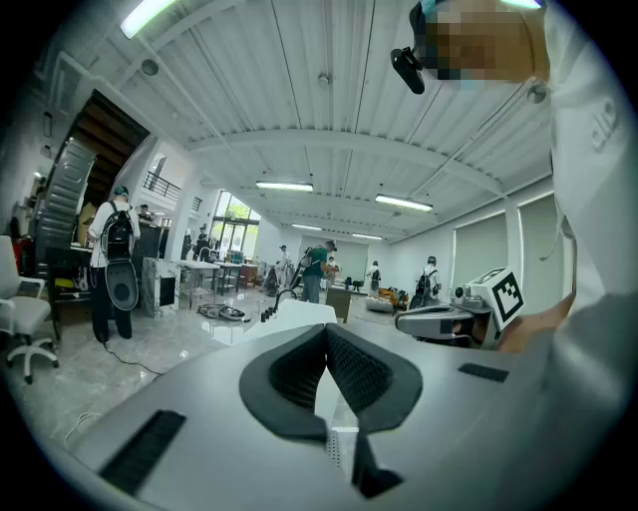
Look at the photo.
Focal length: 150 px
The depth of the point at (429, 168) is 2.00 meters.
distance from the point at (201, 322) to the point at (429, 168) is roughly 4.36 meters
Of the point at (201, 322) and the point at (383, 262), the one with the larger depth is the point at (383, 262).
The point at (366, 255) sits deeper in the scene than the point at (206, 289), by 2.48 meters.
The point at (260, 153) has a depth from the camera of 2.30 meters.
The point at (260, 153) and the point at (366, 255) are 4.34 meters apart.
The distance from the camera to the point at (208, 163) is 2.44 meters.
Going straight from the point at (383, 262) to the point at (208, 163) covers 5.92 meters.
